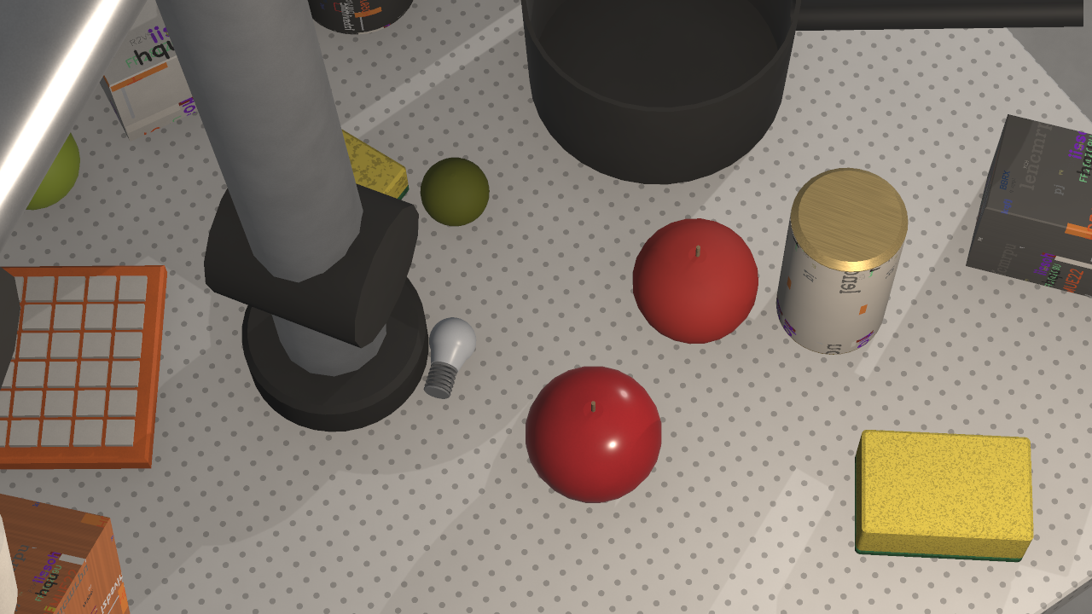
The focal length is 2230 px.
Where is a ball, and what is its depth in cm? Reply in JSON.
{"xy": [455, 192], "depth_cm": 135.7}
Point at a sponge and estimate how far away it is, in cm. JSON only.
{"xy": [943, 495], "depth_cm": 126.6}
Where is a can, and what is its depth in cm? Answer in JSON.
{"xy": [840, 259], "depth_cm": 124.1}
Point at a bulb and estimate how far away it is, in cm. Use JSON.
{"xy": [448, 355], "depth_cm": 132.8}
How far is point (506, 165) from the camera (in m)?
1.410
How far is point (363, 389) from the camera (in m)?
1.308
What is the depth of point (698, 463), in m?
1.321
